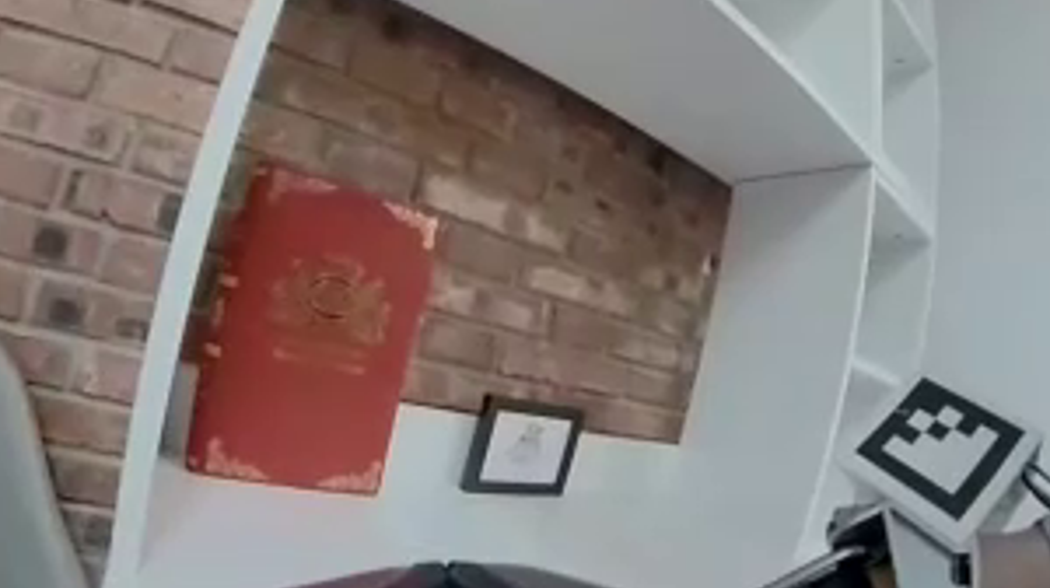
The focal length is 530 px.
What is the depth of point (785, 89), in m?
0.494
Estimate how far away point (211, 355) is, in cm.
41.5
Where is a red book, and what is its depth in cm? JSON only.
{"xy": [327, 285], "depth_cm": 45.4}
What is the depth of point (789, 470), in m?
0.601
